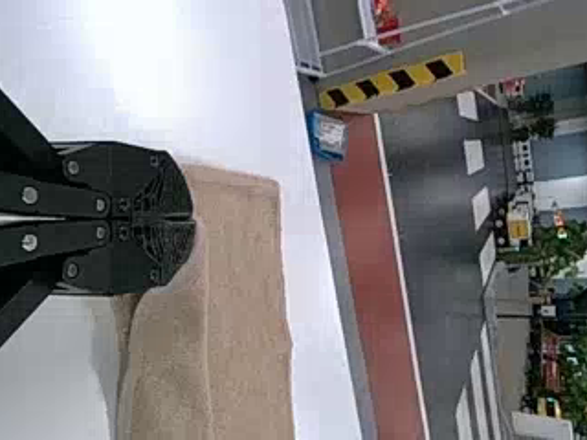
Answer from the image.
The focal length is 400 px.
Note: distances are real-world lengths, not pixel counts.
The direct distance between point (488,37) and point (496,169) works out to 27.4 feet.
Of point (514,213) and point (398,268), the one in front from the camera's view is point (398,268).
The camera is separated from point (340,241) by 7.6 feet.
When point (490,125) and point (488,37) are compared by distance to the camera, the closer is point (488,37).
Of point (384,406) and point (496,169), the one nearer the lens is point (384,406).
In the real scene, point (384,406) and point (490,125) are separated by 27.4 feet, point to point.
